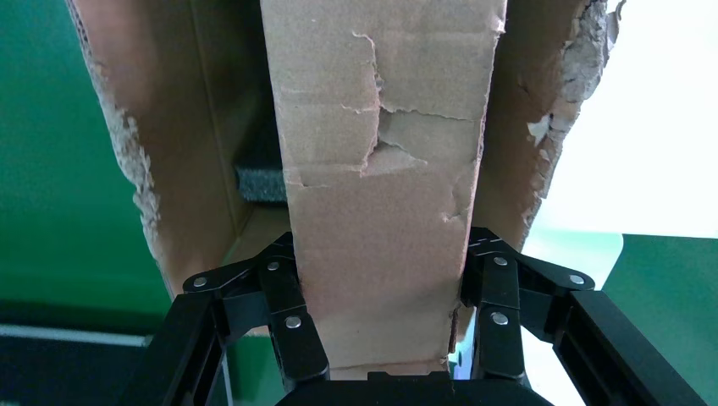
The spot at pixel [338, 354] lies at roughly 14 cm from the camera.
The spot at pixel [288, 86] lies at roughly 9 cm from the camera.
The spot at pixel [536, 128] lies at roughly 26 cm from the camera.
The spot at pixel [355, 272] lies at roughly 12 cm from the camera.
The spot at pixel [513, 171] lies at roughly 30 cm from the camera.
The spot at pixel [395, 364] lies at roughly 14 cm from the camera.
